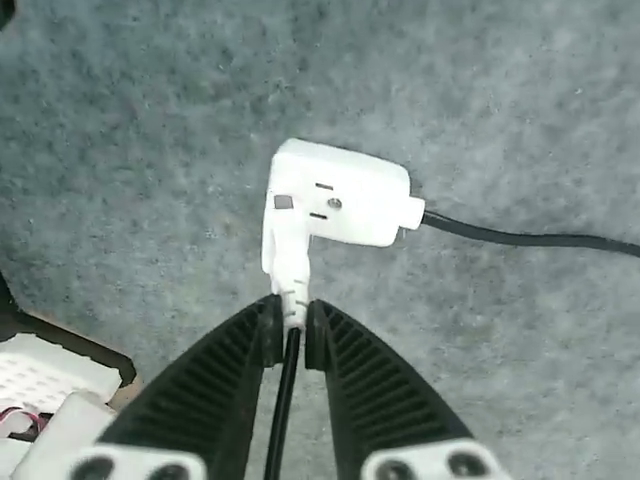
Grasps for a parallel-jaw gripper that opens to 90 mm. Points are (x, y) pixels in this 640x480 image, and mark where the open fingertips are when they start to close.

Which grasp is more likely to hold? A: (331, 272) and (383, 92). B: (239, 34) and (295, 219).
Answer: A

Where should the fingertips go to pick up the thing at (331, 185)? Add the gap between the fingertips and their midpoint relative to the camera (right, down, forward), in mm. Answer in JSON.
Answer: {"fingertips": [[331, 247], [365, 125]], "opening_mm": 53, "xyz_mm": [6, -19, 174]}

